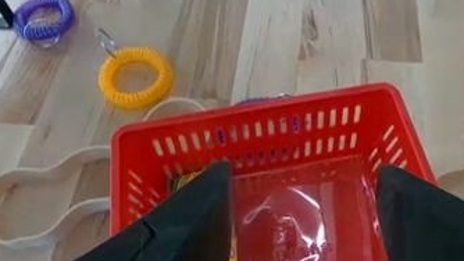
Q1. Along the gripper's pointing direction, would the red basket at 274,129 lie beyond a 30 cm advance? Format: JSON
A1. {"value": false}

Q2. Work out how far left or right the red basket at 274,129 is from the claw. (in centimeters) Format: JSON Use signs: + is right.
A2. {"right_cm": -0.4}

